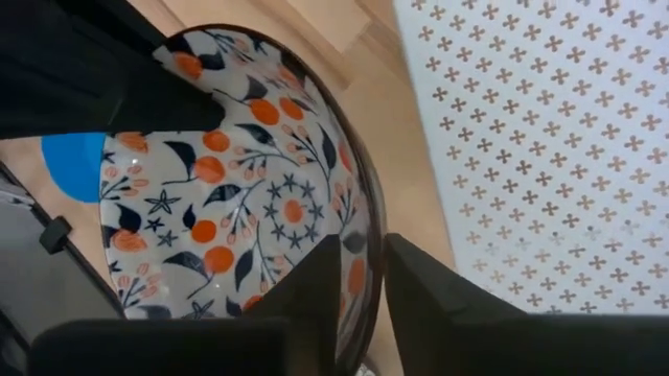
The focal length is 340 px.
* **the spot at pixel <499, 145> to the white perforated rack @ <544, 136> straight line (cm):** 2.1
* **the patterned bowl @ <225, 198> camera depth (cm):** 15.6
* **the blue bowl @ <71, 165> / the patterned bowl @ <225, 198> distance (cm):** 36.2
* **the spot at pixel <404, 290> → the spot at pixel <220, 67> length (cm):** 10.0
